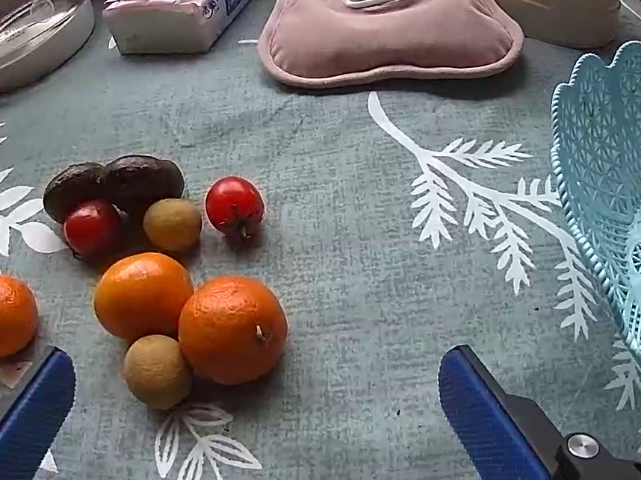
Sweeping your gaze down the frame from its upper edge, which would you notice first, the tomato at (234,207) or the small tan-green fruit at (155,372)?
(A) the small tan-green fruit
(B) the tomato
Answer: B
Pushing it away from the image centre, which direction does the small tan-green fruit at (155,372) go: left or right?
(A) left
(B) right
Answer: A
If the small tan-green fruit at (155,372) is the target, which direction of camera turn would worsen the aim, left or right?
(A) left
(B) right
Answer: B
